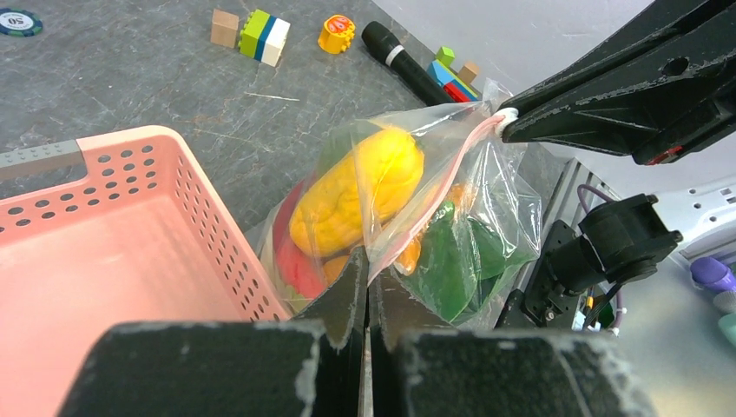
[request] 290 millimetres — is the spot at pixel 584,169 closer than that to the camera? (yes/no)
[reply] No.
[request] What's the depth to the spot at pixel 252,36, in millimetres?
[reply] 475 millimetres.
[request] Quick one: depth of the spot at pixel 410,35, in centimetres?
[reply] 71.7 centimetres.
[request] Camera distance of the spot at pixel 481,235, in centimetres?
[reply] 21.4 centimetres.
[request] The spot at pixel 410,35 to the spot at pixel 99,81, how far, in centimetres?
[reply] 52.4 centimetres.
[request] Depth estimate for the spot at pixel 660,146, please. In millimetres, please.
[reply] 203 millimetres.
